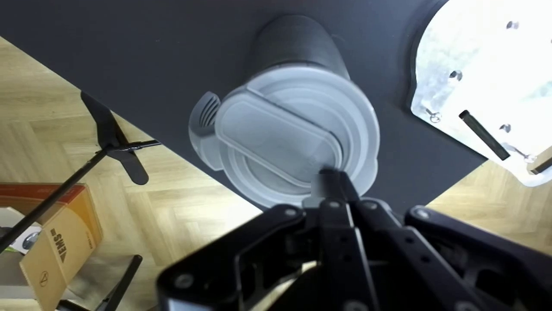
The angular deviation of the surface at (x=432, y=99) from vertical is 88°.
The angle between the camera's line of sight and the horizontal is 61°.
